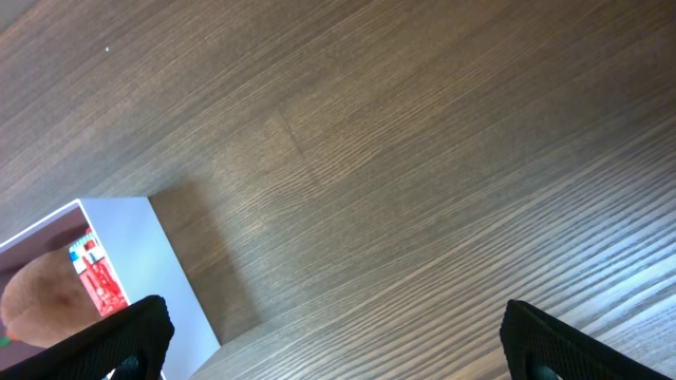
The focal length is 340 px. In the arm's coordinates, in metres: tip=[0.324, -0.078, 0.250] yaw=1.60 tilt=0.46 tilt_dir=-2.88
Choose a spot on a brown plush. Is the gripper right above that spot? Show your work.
Brown plush: at (48, 309)
Going straight down, the gripper lands at: (364, 227)
Error right in the picture ~ -0.295 m
Error up in the picture ~ -0.076 m
Picture right, in the arm's axes = (cos(yaw), sin(yaw)) = (cos(1.60), sin(1.60)) = (-0.029, 1.000)
Picture up, in the arm's axes = (-sin(yaw), cos(yaw)) = (-1.000, -0.029)
Move = error right * picture right + error up * picture up = -0.295 * (-0.029, 1.000) + (-0.076) * (-1.000, -0.029) = (0.085, -0.293) m
Target = tip + move = (0.324, -0.078) + (0.085, -0.293) = (0.409, -0.371) m
Distance to move = sqrt(0.085**2 + (-0.293)**2) = 0.305 m
Lined up (within 0.02 m)? 0.305 >= 0.02, so no
